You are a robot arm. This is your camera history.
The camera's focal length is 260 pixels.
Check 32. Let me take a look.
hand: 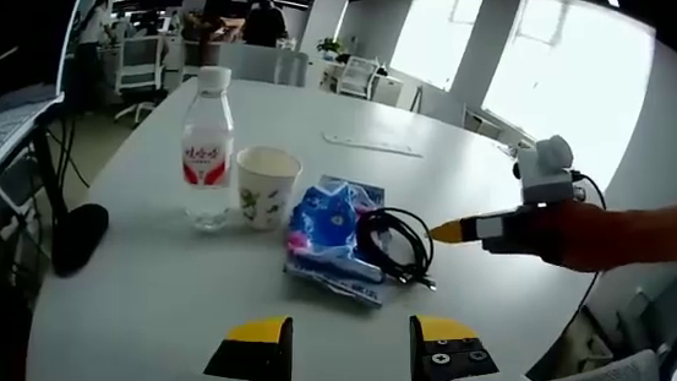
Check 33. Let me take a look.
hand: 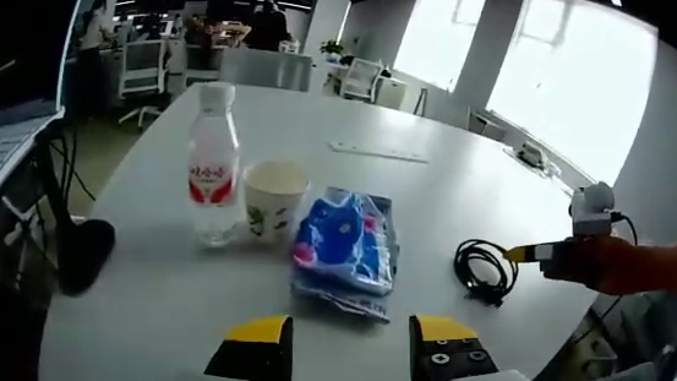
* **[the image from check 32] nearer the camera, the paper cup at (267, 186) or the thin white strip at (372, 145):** The paper cup.
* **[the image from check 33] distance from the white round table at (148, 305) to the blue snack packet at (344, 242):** 23.0 centimeters.
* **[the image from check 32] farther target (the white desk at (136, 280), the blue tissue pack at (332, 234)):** The blue tissue pack.
